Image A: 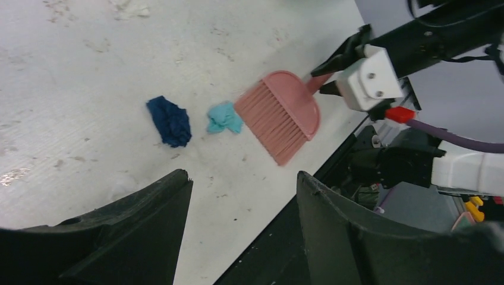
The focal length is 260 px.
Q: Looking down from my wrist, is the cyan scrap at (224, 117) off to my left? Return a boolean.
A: True
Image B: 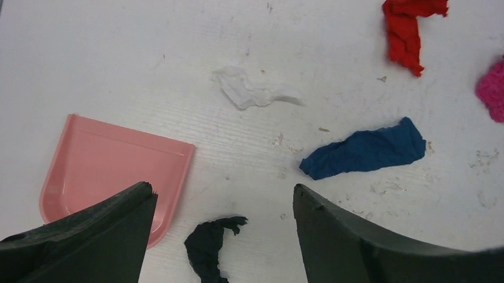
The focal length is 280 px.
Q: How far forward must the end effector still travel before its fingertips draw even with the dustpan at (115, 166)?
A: 10.7 cm or so.
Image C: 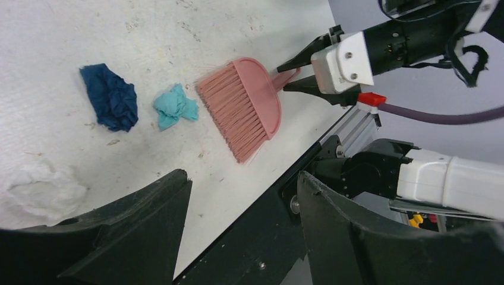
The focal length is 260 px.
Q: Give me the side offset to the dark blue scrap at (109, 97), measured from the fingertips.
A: It comes to 12.3 cm left.
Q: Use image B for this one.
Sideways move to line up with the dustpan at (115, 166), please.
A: Probably 12.8 cm left.
